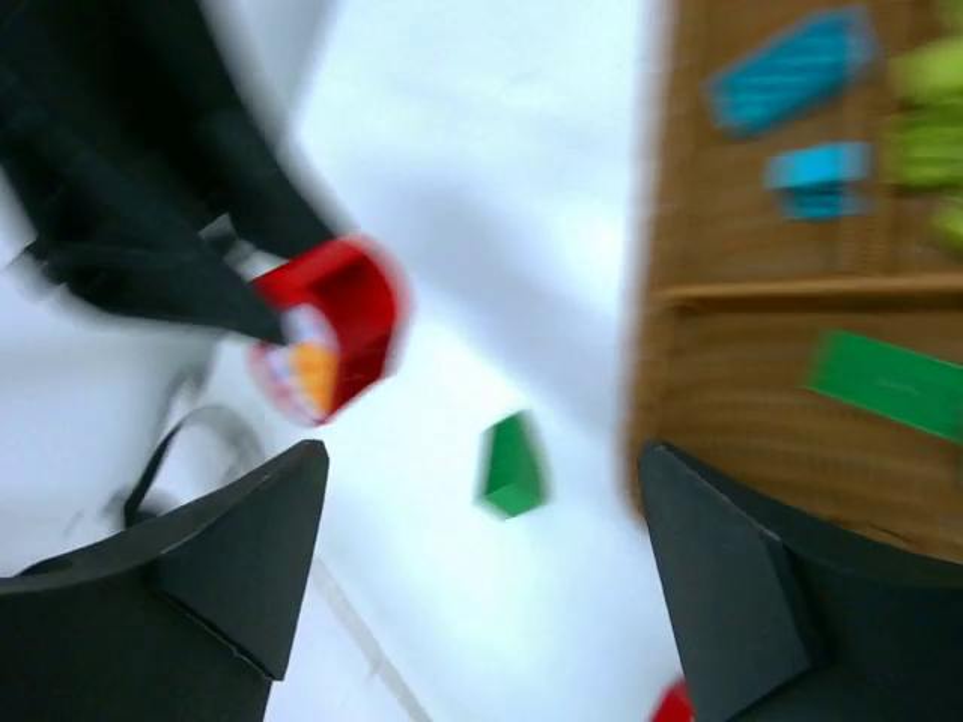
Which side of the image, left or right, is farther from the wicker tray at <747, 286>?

left

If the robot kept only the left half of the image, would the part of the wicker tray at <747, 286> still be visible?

no

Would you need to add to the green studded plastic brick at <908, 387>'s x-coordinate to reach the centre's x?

no

